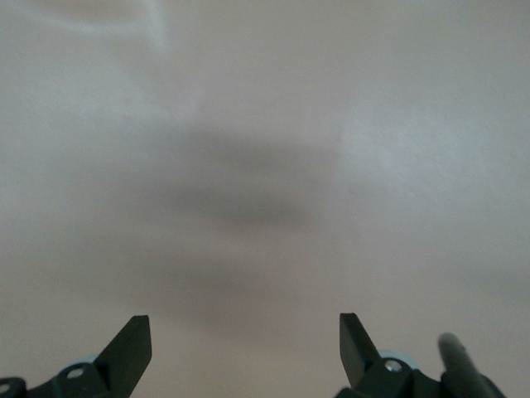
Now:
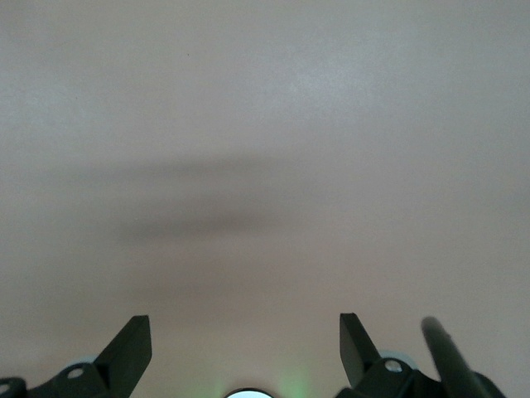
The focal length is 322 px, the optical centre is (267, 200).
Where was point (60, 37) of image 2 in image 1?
[209, 135]
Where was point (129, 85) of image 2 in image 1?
[268, 205]
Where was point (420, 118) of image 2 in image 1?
out of view
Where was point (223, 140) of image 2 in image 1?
[357, 296]
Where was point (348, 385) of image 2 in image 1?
on the gripper
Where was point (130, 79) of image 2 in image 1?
[271, 198]
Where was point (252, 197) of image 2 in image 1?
hidden
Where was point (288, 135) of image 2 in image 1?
[442, 317]
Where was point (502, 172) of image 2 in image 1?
out of view
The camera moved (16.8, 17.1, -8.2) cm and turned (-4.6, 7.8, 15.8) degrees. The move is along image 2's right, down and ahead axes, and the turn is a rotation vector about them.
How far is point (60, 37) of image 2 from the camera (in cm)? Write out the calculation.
In image 1: (209, 135)
Lens distortion: small
Without the rotation = (209, 135) rotated by (4.6, -7.8, -15.8) degrees = (141, 131)
Parallax in y = 131 - 37 = 94 px
Pixels from centre = 131 - 200 = -69 px
Depth = (focal length * move down - pixels from centre * move ahead) / parallax = (322 * 17.1 - (-69) * (-8.2)) / 94 = (5506.2 - 565.8) / 94 = 4940.4 / 94 = 52.6 cm
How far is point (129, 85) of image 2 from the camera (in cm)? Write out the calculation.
In image 1: (268, 205)
Lens distortion: small
Without the rotation = (268, 205) rotated by (4.6, -7.8, -15.8) degrees = (222, 185)
Parallax in y = 185 - 85 = 100 px
Pixels from centre = 185 - 200 = -15 px
Depth = (focal length * move down - pixels from centre * move ahead) / parallax = (322 * 17.1 - (-15) * (-8.2)) / 100 = (5506.2 - 123) / 100 = 5383.2 / 100 = 53.8 cm
